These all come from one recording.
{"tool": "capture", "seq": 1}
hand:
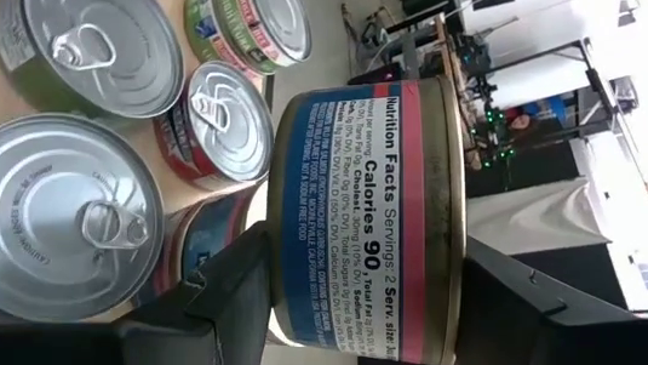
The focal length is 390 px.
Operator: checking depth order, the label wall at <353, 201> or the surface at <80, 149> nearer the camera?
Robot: The label wall at <353, 201>, I think.
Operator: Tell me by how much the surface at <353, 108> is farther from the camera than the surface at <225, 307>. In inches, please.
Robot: By about 1.4 in.
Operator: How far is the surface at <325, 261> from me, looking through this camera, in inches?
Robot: It's roughly 3.5 in from the lens.
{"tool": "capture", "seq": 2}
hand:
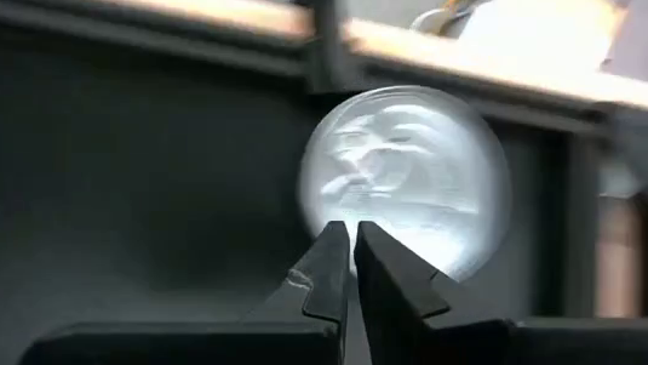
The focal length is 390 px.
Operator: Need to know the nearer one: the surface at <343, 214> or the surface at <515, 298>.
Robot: Should be the surface at <343, 214>.
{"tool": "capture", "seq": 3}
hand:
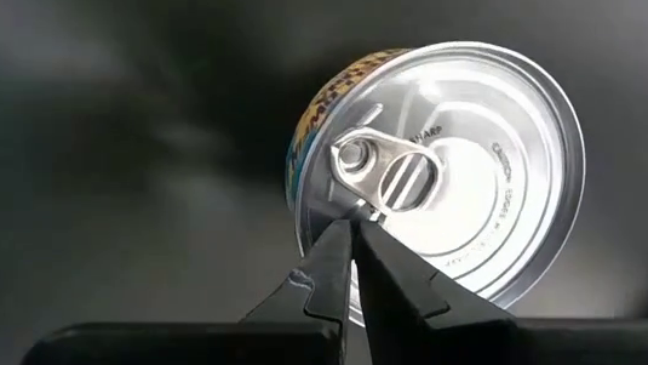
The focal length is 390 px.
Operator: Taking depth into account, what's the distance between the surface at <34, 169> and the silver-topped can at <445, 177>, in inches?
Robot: My estimate is 4.8 in.
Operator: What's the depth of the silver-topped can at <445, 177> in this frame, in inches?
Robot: It's about 4.6 in away.
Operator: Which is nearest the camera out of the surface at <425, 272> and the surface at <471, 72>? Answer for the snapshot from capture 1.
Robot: The surface at <425, 272> is in front.
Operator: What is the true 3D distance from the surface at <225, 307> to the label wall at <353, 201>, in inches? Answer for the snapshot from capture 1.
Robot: Close to 1.4 in.
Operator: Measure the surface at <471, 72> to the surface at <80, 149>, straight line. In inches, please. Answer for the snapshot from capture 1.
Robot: roughly 149.8 in
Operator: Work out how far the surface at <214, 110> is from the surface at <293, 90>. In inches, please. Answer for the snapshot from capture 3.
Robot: About 1.0 in apart.
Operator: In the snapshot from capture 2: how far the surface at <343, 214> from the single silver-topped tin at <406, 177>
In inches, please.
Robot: I'd say 1.3 in.
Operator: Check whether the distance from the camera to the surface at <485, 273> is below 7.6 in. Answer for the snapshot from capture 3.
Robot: yes
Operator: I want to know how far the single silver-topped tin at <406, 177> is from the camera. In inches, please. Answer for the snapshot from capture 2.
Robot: Roughly 6.7 in from the viewpoint.
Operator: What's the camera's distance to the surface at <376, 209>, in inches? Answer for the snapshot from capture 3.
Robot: Estimated at 4.5 in.
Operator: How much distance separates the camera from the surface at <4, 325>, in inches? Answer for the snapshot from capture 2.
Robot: 6.7 in, roughly.
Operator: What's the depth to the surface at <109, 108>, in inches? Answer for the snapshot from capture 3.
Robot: Close to 4.5 in.
